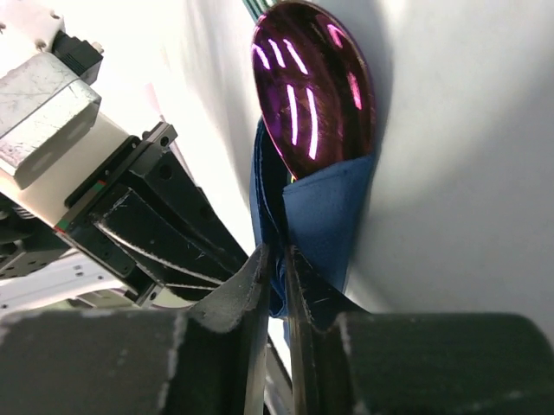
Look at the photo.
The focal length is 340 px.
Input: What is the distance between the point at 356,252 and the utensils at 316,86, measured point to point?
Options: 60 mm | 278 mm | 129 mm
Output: 60 mm
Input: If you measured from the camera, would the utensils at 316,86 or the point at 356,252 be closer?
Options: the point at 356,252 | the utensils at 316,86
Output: the utensils at 316,86
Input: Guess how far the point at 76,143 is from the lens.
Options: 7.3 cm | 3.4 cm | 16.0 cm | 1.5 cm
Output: 16.0 cm
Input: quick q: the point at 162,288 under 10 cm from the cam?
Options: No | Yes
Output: No
